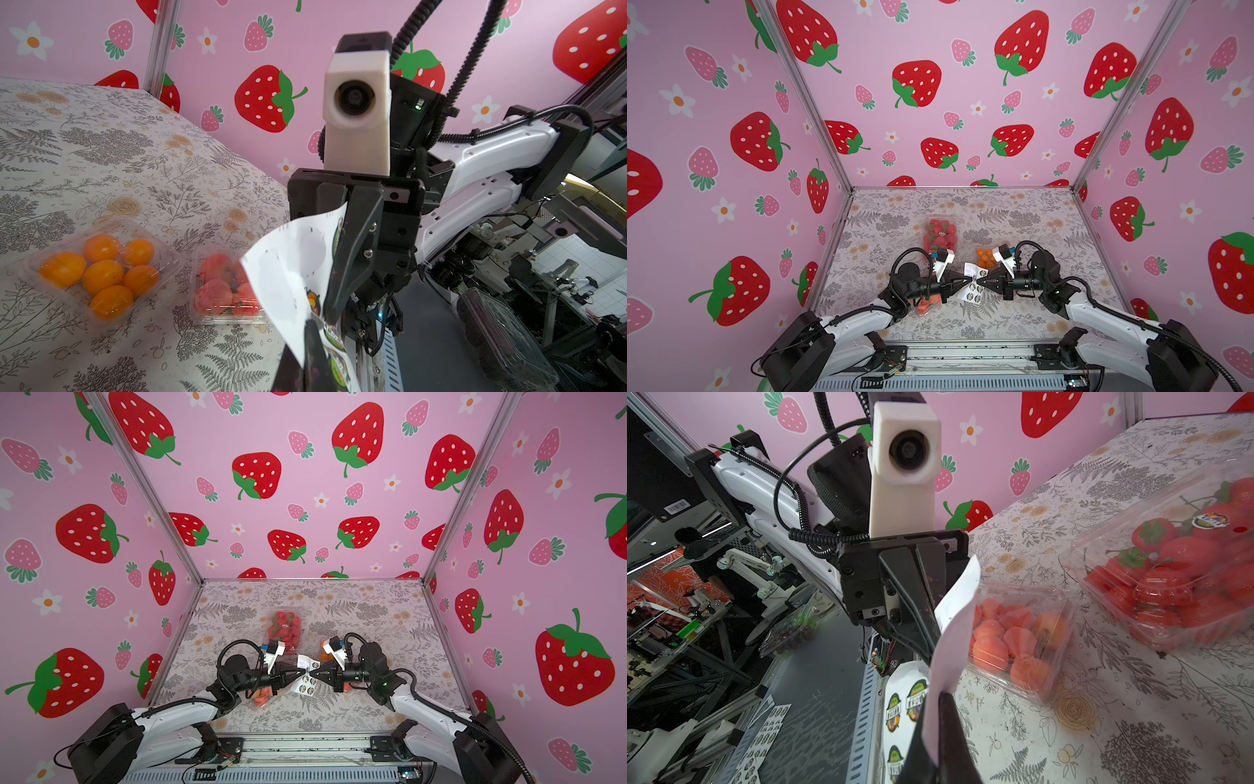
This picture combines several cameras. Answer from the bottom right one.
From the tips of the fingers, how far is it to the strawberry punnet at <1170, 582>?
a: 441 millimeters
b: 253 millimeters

b

